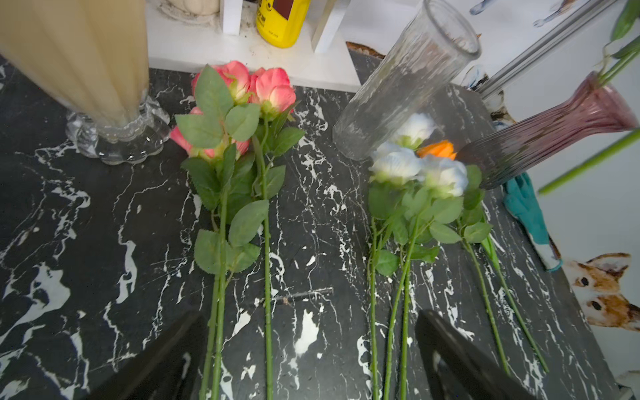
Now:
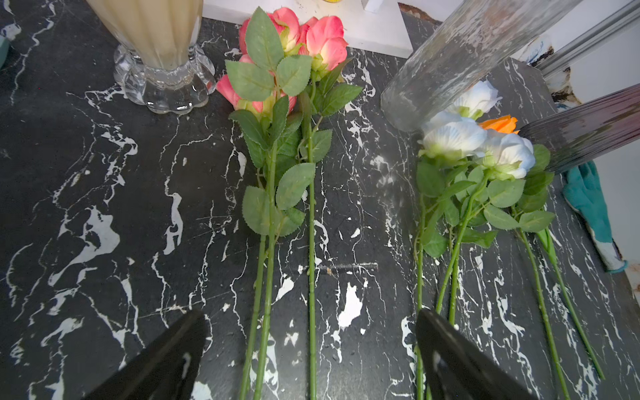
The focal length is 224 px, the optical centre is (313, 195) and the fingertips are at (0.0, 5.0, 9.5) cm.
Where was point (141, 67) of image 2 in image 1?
[92, 124]
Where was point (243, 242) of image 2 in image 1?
[198, 282]
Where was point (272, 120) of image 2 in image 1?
[223, 166]
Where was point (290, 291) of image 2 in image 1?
[246, 325]
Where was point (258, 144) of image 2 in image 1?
[209, 189]
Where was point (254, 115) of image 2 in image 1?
[206, 161]
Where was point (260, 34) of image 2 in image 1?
[209, 89]
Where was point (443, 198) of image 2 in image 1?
[392, 220]
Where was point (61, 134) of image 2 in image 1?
[8, 194]
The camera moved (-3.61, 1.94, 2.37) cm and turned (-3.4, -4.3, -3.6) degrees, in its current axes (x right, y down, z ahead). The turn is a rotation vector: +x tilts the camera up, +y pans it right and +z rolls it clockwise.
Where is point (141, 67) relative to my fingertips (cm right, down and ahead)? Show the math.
In image 1: (92, 124)
Lens distortion: small, but non-square pixels can throw off triangulation
Depth by eye ≈ 20.2 cm
Right of the camera ≈ -15.5 cm
Down from the camera ≈ -10.8 cm
Offset = (right, down, depth) − fingertips = (-15.5, -10.8, 20.2) − (0.0, 5.0, 9.5) = (-15.5, -15.8, 10.7) cm
Between the fingers? no
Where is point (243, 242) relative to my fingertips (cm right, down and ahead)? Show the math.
In image 1: (198, 282)
Lens distortion: small
Without the rotation = (198, 282) rotated by (3.4, 4.3, 3.6) degrees = (216, 258)
Shift in x = 216 − 243 = -27 px
Pixels from centre = 216 − 313 = -97 px
Depth = (focal length × move right − pixels from centre × move ahead) / shift = (224 × (-3.61) − (-97) × 2.37) / (-27) = (-808.64 − (-229.89)) / (-27) = -578.75 / (-27) = 21.4 cm
Right of the camera ≈ -6.7 cm
Down from the camera ≈ 4.2 cm
Offset = (right, down, depth) − fingertips = (-6.7, 4.2, 21.4) − (0.0, 5.0, 9.5) = (-6.7, -0.8, 11.9) cm
Between the fingers? no
